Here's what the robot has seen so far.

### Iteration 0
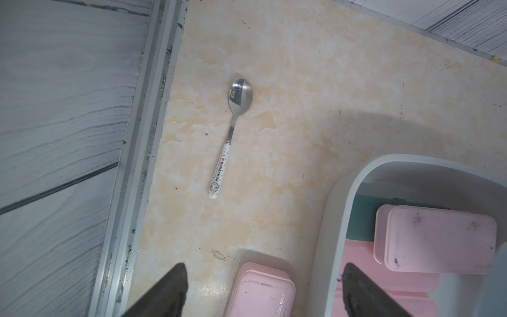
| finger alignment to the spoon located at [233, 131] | left: 4.1 cm and up: 0.8 cm |

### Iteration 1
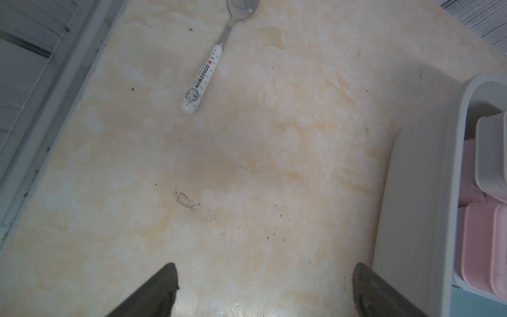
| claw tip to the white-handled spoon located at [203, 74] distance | 18.2 cm |

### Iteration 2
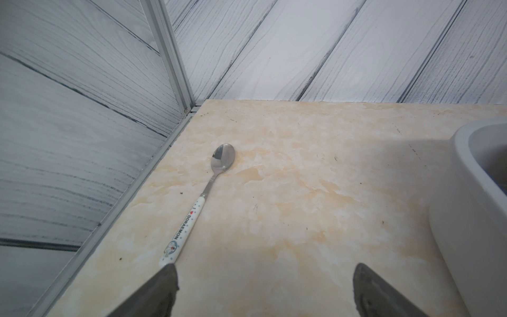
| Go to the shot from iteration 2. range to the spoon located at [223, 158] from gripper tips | 18.3 cm |
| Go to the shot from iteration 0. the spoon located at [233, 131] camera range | 28.1 cm |
